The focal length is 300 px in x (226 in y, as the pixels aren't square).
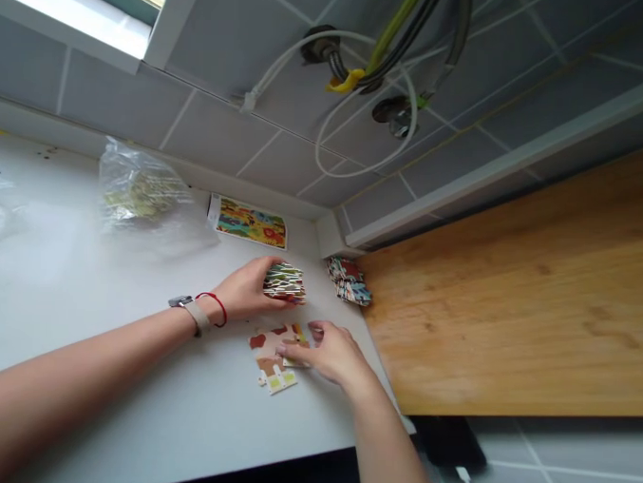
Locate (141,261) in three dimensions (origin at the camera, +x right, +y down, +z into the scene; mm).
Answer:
(-249, 39, 370)

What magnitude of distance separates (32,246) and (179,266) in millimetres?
185

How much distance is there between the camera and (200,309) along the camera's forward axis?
1.080 feet

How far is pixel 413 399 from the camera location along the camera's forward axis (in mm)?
532

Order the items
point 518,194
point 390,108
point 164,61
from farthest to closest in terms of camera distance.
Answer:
1. point 518,194
2. point 390,108
3. point 164,61

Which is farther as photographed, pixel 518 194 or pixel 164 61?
pixel 518 194

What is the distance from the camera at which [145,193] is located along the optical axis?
39.9cm

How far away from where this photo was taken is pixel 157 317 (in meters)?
0.295

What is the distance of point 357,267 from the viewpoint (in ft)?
2.216

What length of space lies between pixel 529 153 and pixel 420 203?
0.165 metres

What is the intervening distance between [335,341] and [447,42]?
52.4 cm

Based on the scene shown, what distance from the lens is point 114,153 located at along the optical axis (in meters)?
0.315

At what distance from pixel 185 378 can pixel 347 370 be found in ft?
0.626

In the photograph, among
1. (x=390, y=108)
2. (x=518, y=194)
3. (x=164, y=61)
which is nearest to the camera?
(x=164, y=61)

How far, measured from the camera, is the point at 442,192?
0.549 m

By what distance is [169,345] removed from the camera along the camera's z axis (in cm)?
29.1

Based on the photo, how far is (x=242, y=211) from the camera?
1.880 ft

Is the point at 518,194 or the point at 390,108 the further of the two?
the point at 518,194

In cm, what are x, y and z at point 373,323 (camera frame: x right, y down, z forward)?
(9.4, 20.7, 61.5)

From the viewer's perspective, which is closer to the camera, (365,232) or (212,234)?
(212,234)

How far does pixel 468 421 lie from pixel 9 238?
28.36 inches

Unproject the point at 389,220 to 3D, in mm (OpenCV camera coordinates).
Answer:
(125, -54, 618)

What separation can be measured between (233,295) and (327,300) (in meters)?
0.261
